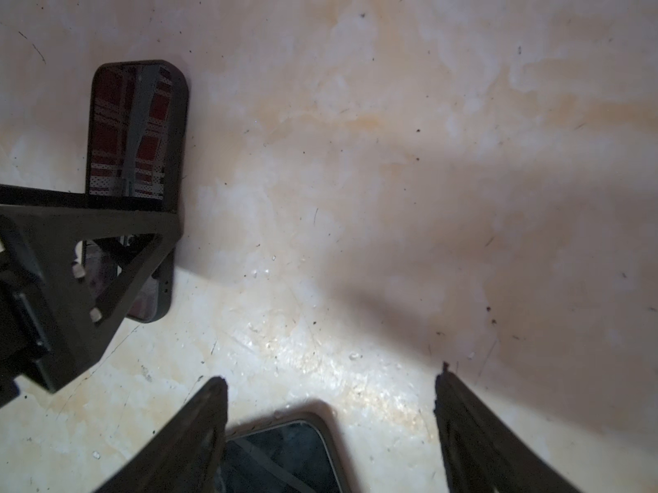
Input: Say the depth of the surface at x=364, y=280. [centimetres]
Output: 13.6 centimetres
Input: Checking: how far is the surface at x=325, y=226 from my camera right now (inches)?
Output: 5.6 inches
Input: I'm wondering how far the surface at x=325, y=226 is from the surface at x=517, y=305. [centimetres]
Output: 9.0 centimetres
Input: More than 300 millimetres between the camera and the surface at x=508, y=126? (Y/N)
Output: N
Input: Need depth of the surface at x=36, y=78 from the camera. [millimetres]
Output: 220 millimetres
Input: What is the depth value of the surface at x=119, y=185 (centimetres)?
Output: 18.2 centimetres
